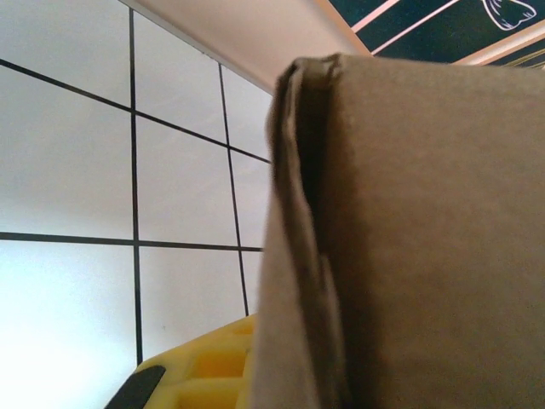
The camera's distance to the spot at [17, 231] comes out to 0.173 metres.
Along the camera's viewing axis, the spot at [192, 141] is 0.291 metres out.
The image puts the spot at [163, 251] at a depth of 0.239 metres.
Comparing how far the spot at [269, 60] and the spot at [43, 134] are from the camera, the nearer is the spot at [43, 134].
In this image, the depth of the spot at [26, 262] is roughly 0.173 metres.
